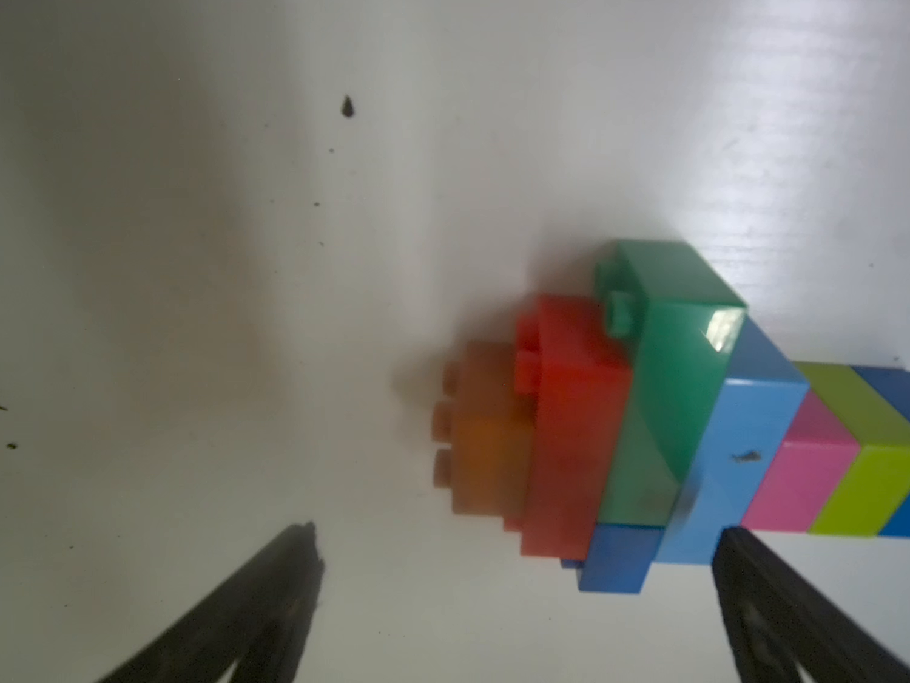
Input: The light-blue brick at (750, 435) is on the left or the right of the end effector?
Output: Right
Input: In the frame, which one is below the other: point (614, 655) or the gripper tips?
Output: Point (614, 655)
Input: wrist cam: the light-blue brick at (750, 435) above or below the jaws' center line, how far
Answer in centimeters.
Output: Up: 2.6 centimetres
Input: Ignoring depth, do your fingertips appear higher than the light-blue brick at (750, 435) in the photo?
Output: No
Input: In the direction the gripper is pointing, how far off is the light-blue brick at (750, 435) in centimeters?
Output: Roughly 0.6 centimetres
